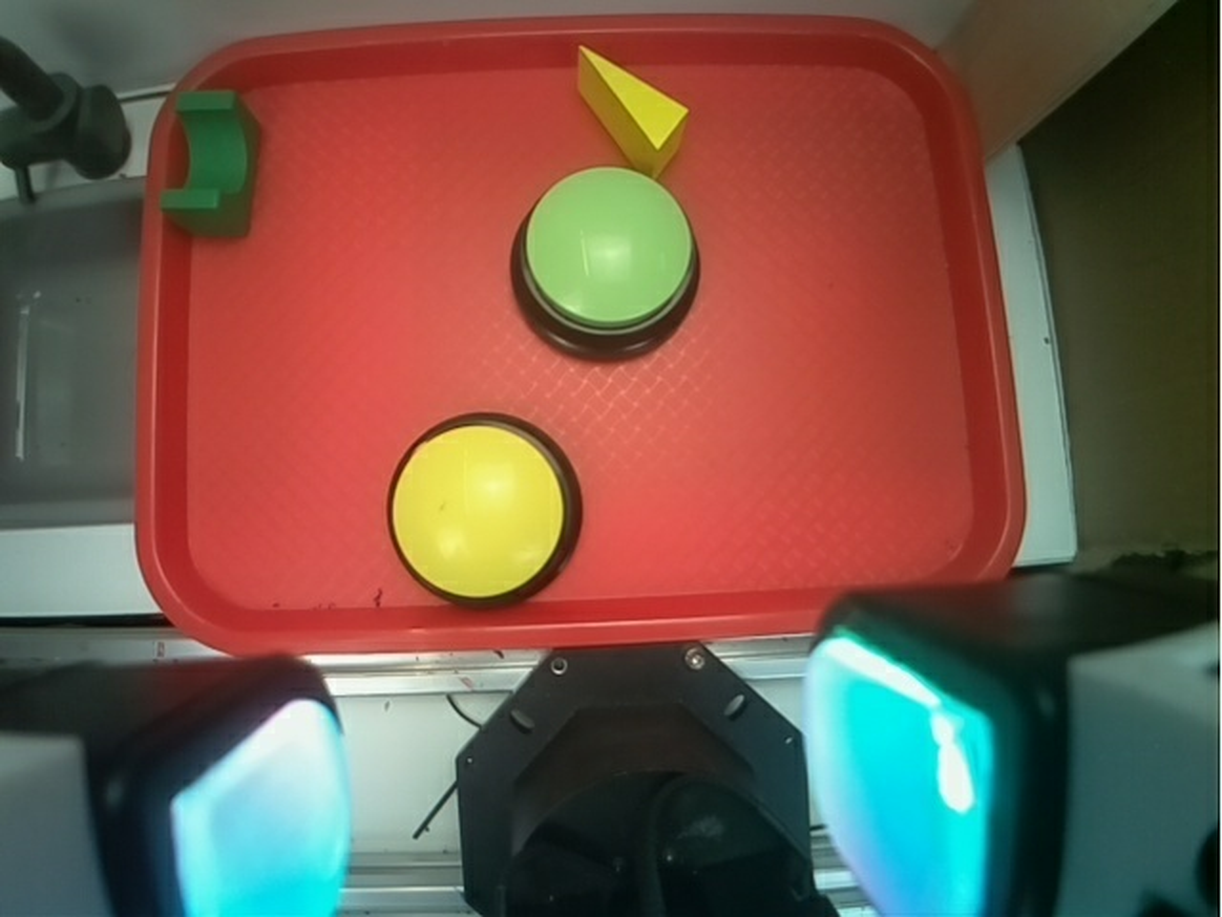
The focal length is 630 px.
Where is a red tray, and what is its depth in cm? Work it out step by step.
Pixel: (860, 383)
Edge pixels: (139, 353), (1001, 310)
Size in the image = sqrt((1001 - 139)**2 + (353 - 310)**2) = 863 px
Actual size ~ 41.5 cm
Distance = focal length * actual size / size in the image = 630 * 41.5 / 863 = 30.3 cm
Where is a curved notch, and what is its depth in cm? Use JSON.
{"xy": [212, 161], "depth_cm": 29.8}
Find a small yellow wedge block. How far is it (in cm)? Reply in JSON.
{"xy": [634, 107], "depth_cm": 28.6}
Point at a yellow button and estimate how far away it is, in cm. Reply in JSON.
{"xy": [482, 509], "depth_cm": 26.5}
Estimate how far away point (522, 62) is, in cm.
31.2
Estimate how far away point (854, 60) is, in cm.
30.8
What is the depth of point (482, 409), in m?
0.304
